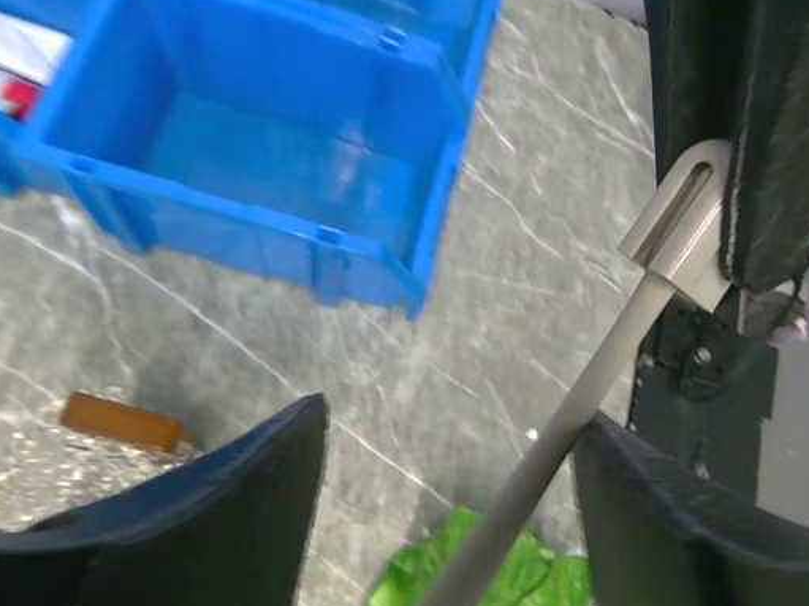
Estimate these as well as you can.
measured depth of the slim handle: 13cm
the small orange toothpaste tube L/R of the fingertips: left
remaining fingertip advance to the small orange toothpaste tube: 9cm
